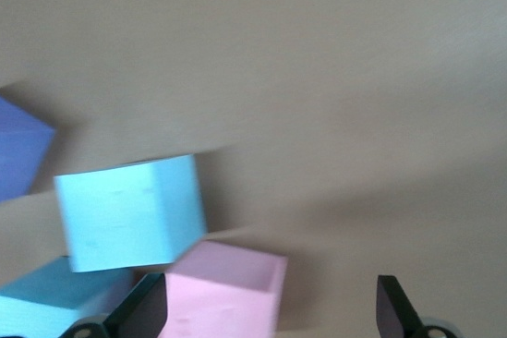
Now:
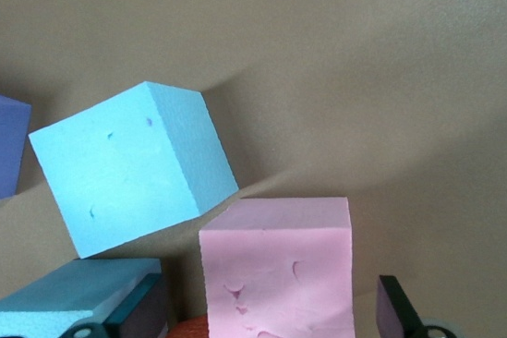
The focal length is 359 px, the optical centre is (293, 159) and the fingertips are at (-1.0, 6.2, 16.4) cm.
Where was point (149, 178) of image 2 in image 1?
[138, 227]
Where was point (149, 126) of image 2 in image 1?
[146, 194]
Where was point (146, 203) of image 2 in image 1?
[132, 244]
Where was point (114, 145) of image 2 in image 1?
[118, 200]
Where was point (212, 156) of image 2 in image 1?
[190, 210]
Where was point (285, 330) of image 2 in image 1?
out of view
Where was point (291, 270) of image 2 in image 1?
[224, 313]
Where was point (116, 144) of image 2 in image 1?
[119, 200]
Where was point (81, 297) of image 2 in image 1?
[66, 297]
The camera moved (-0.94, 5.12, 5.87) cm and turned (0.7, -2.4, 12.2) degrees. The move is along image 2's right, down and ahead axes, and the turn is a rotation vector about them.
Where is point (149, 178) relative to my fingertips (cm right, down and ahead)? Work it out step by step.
Same point in image 1: (138, 227)
Lens distortion: small
Without the rotation = (138, 227) rotated by (-0.7, 2.4, -12.2) degrees = (173, 260)
Disparity in y = 260 - 178 = 82 px
Pixels from centre = 260 - 159 = 101 px
Depth = (focal length · move down - pixels from centre · move ahead) / disparity = (359 · 5.12 - 101 · 5.87) / 82 = (1838.08 - 592.87) / 82 = 1245.21 / 82 = 15.2 cm
Right of the camera = (x - centre x) · depth / focal length = (149 - 293) · 15.2 / 359 = -6.1 cm
Down from the camera = (y - centre y) · depth / focal length = (178 - 159) · 15.2 / 359 = 0.8 cm
From the fingertips = (right, down, depth) - fingertips = (-6.1, 0.8, 15.2) - (-1.0, 6.2, 16.4) = (-5.1, -5.4, -1.2) cm
Between the fingers? no
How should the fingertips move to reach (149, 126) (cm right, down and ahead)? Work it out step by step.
Same point in image 1: (146, 194)
Lens distortion: small
Without the rotation = (146, 194) rotated by (-0.7, 2.4, -12.2) degrees = (174, 226)
Disparity in y = 226 - 126 = 100 px
Pixels from centre = 226 - 159 = 67 px
Depth = (focal length · move down - pixels from centre · move ahead) / disparity = (359 · 5.12 - 67 · 5.87) / 100 = (1838.08 - 393.29) / 100 = 1444.79 / 100 = 14.4 cm
Right of the camera = (x - centre x) · depth / focal length = (149 - 293) · 14.4 / 359 = -5.8 cm
Down from the camera = (y - centre y) · depth / focal length = (126 - 159) · 14.4 / 359 = -1.3 cm
From the fingertips = (right, down, depth) - fingertips = (-5.8, -1.3, 14.4) - (-1.0, 6.2, 16.4) = (-4.8, -7.5, -2.0) cm
Between the fingers? no
